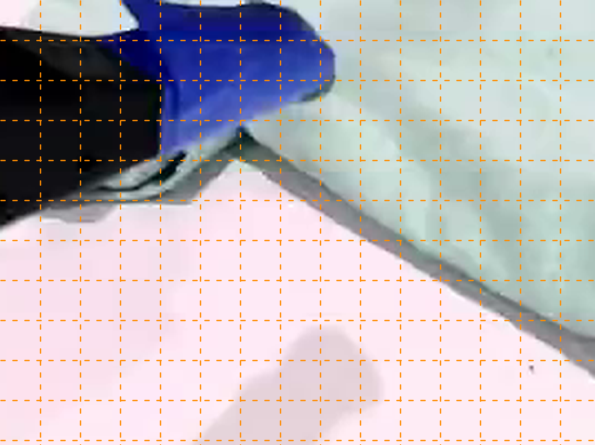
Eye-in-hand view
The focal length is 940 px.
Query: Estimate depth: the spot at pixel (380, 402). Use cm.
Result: 14.0 centimetres from the camera.
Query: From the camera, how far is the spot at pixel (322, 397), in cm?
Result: Roughly 14.3 centimetres.
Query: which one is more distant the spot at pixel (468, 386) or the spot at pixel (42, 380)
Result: It's the spot at pixel (42, 380).
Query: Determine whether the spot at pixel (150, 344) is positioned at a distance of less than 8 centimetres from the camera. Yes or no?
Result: no
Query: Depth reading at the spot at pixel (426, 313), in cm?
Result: Approximately 14.9 centimetres.
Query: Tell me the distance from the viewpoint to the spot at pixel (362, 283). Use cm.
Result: The spot at pixel (362, 283) sits about 15.7 centimetres away.
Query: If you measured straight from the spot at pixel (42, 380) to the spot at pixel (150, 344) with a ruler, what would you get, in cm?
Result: It's about 1.7 centimetres.
